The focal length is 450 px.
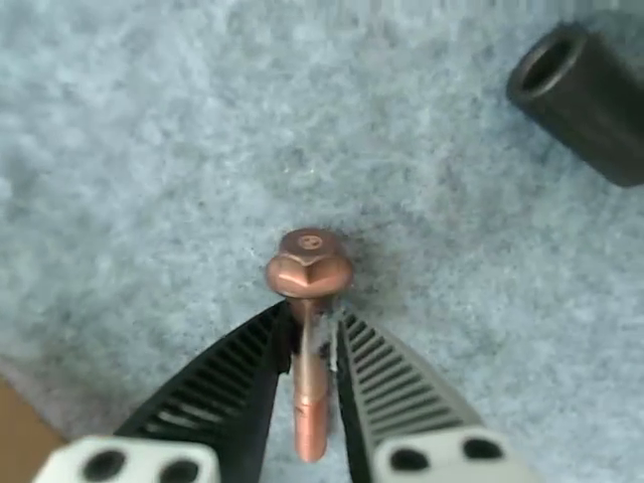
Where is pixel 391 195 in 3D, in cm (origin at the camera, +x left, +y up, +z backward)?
(-1.7, 1.1, -11.0)

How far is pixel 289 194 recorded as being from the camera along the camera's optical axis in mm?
108

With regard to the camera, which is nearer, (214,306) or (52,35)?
(52,35)

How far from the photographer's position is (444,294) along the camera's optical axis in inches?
4.86

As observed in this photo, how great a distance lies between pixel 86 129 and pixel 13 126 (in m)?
0.015

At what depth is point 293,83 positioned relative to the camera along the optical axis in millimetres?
97

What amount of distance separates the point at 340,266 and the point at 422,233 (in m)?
0.026

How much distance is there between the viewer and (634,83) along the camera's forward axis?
0.090 metres

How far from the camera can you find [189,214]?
0.357 feet

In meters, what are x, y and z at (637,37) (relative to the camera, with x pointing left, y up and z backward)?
(-0.068, 0.044, -0.097)

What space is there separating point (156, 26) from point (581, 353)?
14.1cm

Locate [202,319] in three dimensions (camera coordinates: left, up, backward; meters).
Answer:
(0.032, -0.021, -0.122)

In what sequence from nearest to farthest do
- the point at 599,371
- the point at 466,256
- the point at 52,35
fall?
the point at 52,35 < the point at 466,256 < the point at 599,371

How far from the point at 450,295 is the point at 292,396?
55 mm

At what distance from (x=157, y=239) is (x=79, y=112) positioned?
0.107 feet

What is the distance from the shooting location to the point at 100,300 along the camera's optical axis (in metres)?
0.118

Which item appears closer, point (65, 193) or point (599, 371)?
point (65, 193)

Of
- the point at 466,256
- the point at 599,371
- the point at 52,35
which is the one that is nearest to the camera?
the point at 52,35

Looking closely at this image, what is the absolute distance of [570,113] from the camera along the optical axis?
3.57 inches

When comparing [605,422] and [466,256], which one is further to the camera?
[605,422]

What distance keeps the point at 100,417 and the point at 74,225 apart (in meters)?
0.062

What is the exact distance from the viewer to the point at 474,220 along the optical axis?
0.114 m

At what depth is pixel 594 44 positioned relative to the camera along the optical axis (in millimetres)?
86
